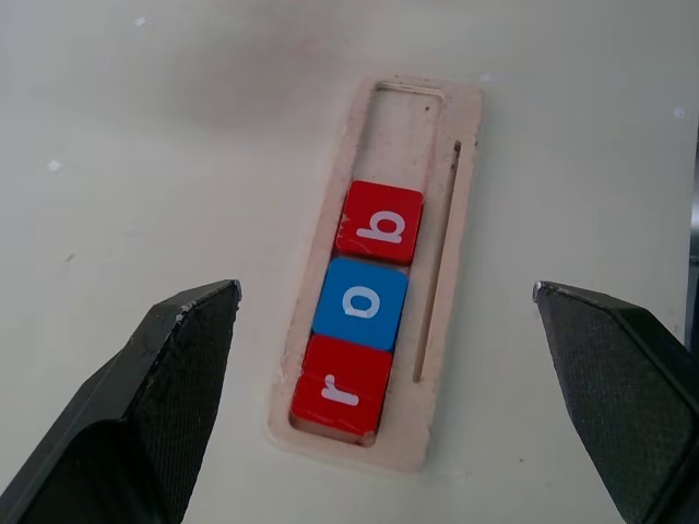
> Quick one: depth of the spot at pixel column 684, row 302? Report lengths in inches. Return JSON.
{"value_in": 6.4}
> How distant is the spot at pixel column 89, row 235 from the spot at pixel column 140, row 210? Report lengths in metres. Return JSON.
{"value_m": 0.025}
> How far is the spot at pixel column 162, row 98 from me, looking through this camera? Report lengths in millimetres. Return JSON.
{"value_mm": 215}
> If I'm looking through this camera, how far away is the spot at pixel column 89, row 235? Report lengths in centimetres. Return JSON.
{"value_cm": 19.3}
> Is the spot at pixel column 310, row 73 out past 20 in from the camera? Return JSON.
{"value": false}
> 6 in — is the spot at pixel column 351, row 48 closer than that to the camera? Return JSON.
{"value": false}
